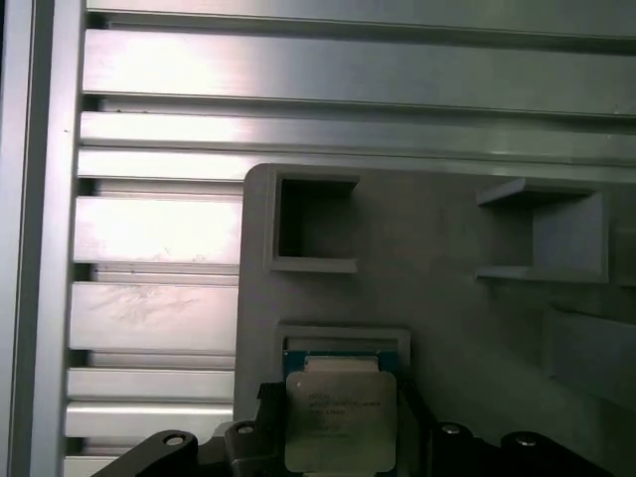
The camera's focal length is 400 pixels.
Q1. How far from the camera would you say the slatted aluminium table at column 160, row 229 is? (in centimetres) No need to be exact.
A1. roughly 18 centimetres

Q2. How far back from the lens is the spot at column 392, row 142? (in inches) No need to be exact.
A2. roughly 7 inches

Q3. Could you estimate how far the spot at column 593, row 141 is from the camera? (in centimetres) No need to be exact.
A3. roughly 19 centimetres

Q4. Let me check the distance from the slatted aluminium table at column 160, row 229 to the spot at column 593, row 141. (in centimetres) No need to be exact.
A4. roughly 22 centimetres

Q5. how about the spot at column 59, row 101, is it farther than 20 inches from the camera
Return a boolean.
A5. false

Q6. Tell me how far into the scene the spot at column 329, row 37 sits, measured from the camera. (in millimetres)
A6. roughly 192 millimetres

